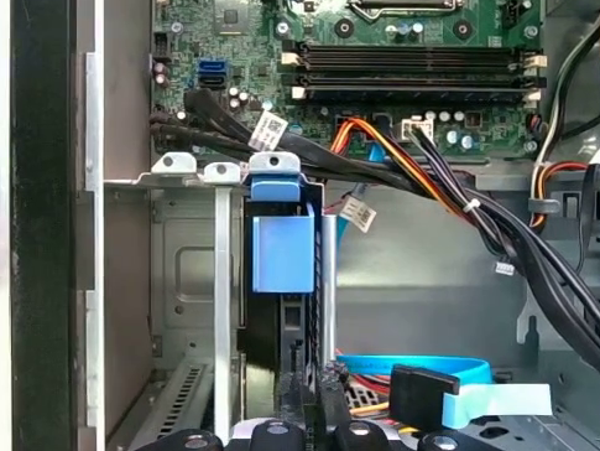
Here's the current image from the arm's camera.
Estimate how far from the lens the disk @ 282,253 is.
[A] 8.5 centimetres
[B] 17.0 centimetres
B
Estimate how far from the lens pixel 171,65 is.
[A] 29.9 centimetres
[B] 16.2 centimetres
A
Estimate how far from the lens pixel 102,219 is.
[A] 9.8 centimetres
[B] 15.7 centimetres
B
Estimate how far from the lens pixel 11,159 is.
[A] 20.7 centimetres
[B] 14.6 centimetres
B
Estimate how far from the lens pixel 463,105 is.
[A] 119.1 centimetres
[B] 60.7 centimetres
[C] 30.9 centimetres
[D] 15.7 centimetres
C
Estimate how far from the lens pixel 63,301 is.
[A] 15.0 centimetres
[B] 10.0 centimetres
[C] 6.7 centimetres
A
